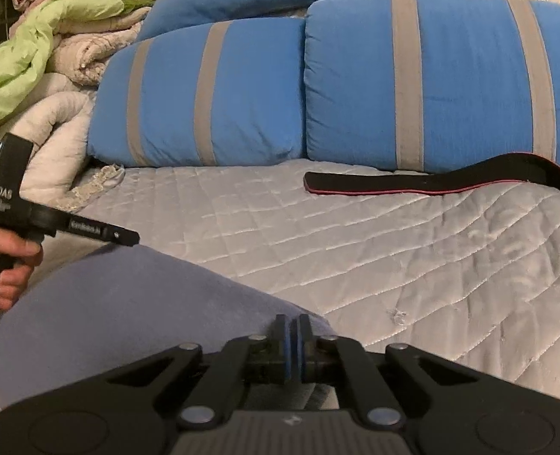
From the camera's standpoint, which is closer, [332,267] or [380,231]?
[332,267]

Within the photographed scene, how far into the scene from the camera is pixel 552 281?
0.657 feet

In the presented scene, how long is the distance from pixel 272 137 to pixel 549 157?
1.534 feet

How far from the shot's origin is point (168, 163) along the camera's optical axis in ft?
2.237

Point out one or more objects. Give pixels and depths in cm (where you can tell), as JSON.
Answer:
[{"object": "quilted grey bedspread", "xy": [420, 279], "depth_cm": 25.5}, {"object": "lavender garment", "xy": [121, 300]}]

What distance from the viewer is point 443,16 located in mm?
372

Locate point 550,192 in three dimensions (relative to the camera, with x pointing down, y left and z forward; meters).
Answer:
(-0.054, -0.356, 0.302)

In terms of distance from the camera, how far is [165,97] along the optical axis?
62.0cm

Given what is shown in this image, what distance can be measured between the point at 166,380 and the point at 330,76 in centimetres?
52.0

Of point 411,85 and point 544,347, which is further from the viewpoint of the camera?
point 411,85

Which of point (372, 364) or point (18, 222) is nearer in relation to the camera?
point (372, 364)

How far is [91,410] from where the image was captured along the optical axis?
0.161 ft

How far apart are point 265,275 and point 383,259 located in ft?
0.375

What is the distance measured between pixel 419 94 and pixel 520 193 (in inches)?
8.23

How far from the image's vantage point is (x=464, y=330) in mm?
190

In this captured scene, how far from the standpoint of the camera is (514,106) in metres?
0.345

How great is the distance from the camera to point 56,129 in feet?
2.109

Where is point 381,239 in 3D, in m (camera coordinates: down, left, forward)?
(0.012, -0.109, 0.325)
